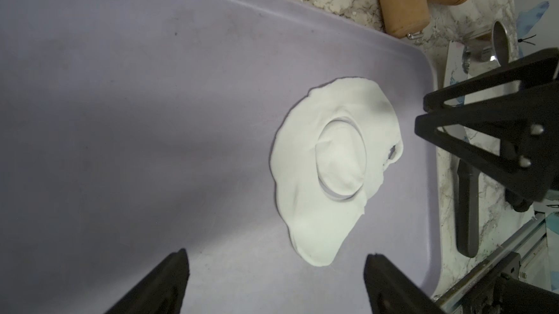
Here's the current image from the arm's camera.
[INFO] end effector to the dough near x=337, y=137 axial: 114 millimetres
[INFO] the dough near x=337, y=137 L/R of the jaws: Right
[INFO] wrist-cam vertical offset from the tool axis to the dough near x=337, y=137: 3 millimetres up
